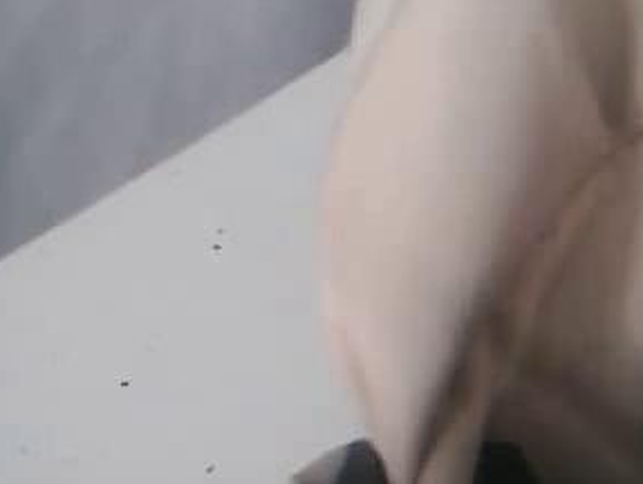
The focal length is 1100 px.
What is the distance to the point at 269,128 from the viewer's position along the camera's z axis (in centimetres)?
32.4

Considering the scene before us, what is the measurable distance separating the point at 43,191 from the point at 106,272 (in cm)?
7.1

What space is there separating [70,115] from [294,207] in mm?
88

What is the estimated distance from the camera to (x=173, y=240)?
0.300 meters

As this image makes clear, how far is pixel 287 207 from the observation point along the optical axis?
30.1 cm

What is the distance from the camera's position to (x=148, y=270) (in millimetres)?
295

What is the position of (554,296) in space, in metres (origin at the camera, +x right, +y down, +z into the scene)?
(0.031, 0.007, 0.146)

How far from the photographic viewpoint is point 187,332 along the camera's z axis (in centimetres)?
27.9

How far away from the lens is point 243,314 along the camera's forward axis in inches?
10.98

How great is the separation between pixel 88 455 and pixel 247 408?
3.8 centimetres

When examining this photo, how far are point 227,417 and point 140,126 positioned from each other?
0.135 metres

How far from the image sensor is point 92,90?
1.133ft

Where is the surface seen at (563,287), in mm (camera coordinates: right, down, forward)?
(33, 6, 146)

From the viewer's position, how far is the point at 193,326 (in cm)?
28.0

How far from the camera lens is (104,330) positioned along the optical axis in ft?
0.933

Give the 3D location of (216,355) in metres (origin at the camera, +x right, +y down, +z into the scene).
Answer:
(-0.025, 0.028, 0.273)
